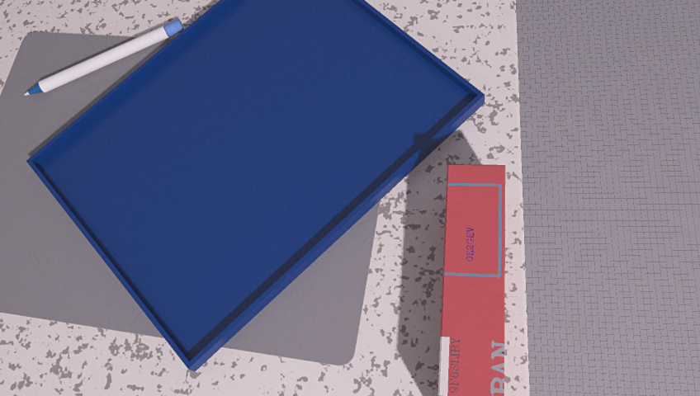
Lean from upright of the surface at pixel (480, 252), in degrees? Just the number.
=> 90
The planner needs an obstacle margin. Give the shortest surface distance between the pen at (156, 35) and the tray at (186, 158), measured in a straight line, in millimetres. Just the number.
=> 7
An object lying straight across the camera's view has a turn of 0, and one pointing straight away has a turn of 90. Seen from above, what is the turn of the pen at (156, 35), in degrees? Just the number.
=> 22
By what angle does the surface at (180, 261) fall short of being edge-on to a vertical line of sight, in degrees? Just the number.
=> 90
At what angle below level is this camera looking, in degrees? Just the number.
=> 66
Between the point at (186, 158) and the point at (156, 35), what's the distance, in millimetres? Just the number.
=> 99
